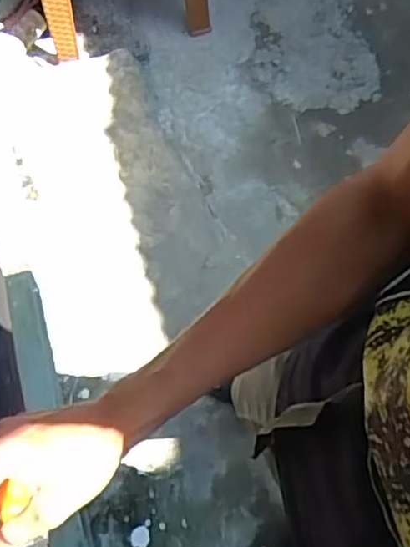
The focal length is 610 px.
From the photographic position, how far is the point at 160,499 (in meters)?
1.371

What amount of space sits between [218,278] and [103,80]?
27.03 inches

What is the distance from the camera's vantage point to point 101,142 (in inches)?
65.40

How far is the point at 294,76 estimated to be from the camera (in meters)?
1.853

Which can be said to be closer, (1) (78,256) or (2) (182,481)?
(2) (182,481)

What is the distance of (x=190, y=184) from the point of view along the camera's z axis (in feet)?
5.468

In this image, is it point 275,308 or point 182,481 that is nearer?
point 275,308

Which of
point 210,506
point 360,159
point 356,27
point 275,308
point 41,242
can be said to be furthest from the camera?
point 356,27

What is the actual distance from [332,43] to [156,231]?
2.965 ft

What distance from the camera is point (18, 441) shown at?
0.459m

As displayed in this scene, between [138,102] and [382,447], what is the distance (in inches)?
60.47

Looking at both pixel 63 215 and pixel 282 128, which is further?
pixel 282 128

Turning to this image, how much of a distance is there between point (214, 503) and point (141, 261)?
22.94 inches

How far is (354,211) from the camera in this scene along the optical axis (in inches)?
15.63

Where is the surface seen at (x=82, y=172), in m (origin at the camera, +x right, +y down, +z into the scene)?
(-0.330, -0.273, 1.608)

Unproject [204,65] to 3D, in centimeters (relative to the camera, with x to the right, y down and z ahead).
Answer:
(-0.3, -64.8, 183.3)

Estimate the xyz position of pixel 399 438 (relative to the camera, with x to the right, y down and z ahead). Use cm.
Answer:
(9.7, 8.0, 32.1)

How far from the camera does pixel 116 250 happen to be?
158.4 cm

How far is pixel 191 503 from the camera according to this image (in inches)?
54.33

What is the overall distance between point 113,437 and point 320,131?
4.853ft

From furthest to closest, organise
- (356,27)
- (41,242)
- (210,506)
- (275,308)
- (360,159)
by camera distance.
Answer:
(356,27) > (360,159) > (41,242) > (210,506) > (275,308)

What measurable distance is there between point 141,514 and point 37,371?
55.5cm

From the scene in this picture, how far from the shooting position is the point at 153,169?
1665 mm
